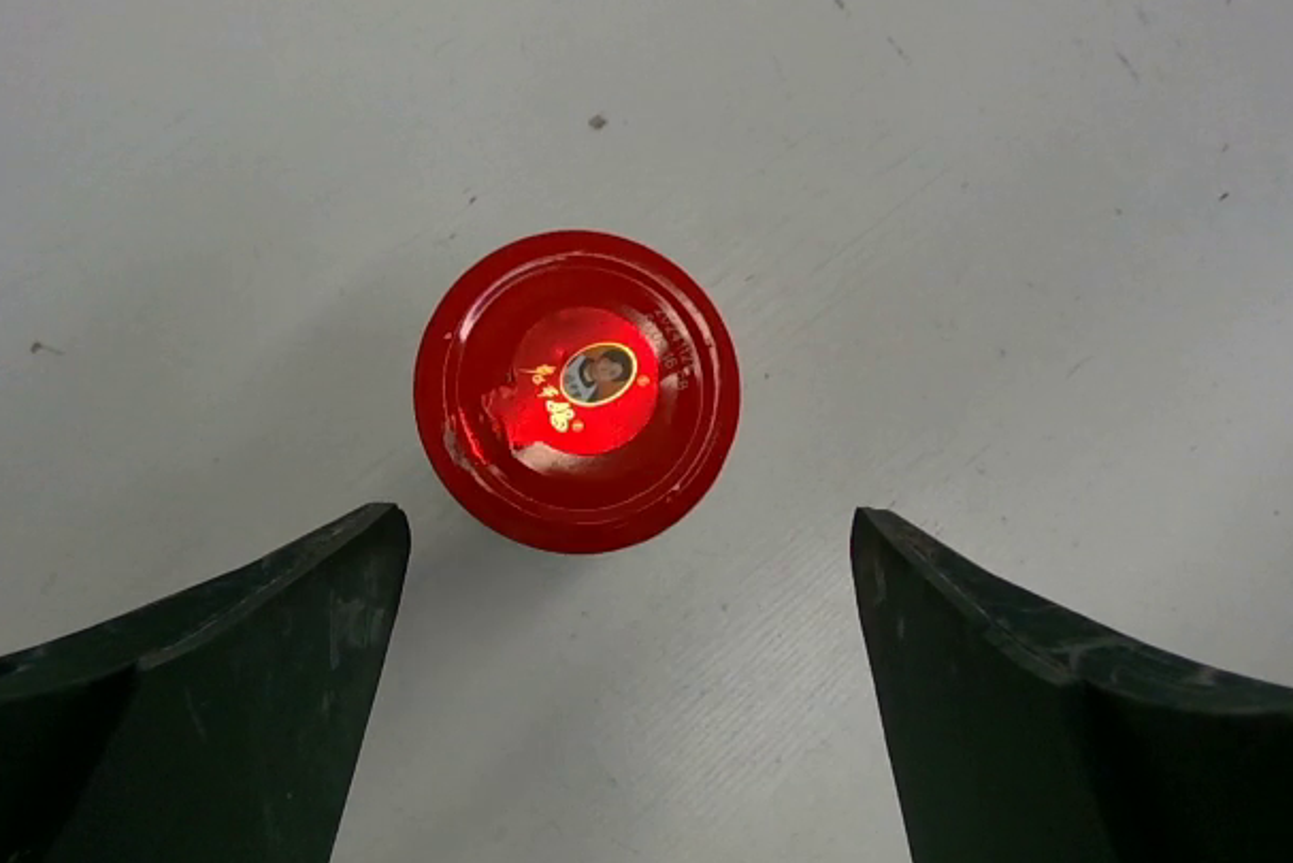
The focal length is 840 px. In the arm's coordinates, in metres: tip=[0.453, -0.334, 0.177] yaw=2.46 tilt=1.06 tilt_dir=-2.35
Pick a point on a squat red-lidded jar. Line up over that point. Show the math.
Squat red-lidded jar: at (578, 391)
Spot straight below the gripper: (614, 530)
Offset right in the picture ~ -0.008 m
Offset up in the picture ~ 0.027 m
Picture right, in the arm's axes = (cos(yaw), sin(yaw)) = (cos(2.46), sin(2.46)) = (-0.777, 0.630)
Picture up, in the arm's axes = (-sin(yaw), cos(yaw)) = (-0.630, -0.777)
Move = offset right * picture right + offset up * picture up = -0.008 * (-0.777, 0.630) + 0.027 * (-0.630, -0.777) = (-0.011, -0.026) m
New position = tip + move = (0.453, -0.334) + (-0.011, -0.026) = (0.442, -0.360) m
Length of the move = sqrt((-0.011)**2 + (-0.026)**2) = 0.028 m
Already lined up (within 0.02 m)? 0.028 >= 0.02, so no
